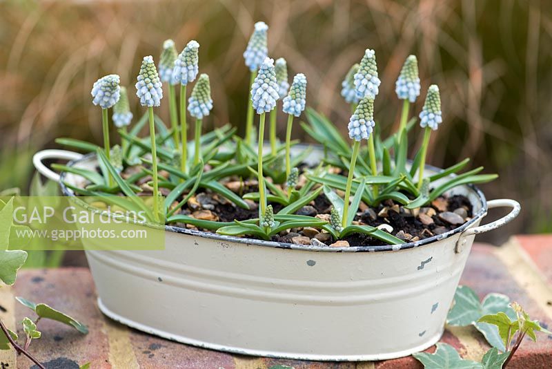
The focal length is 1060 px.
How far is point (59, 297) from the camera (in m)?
0.915
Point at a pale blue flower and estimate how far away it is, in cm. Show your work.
Position in the image: (265, 88)
Edges: (261, 113), (268, 57)
Span in pixels = sqrt((268 - 261)^2 + (113 - 57)^2) = 56 px
Physical span ≈ 4.0 cm
Distance from the camera = focal length * physical span / span in pixels = 1060 * 4.0 / 56 = 75.7 cm
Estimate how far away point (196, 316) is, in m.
0.806
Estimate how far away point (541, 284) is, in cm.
94.7
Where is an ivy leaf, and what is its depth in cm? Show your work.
Position in the image: (53, 314)
Edges: (15, 298), (87, 330)
Span in pixels = sqrt((87 - 15)^2 + (330 - 298)^2) = 79 px
Physical span ≈ 6.0 cm
Distance from the camera = focal length * physical span / span in pixels = 1060 * 6.0 / 79 = 80.5 cm
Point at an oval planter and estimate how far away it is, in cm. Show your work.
Position in the image: (288, 288)
Edges: (95, 281), (454, 291)
Span in pixels = sqrt((454 - 95)^2 + (291 - 281)^2) = 359 px
Physical span ≈ 26.7 cm
Distance from the camera = focal length * physical span / span in pixels = 1060 * 26.7 / 359 = 78.8 cm
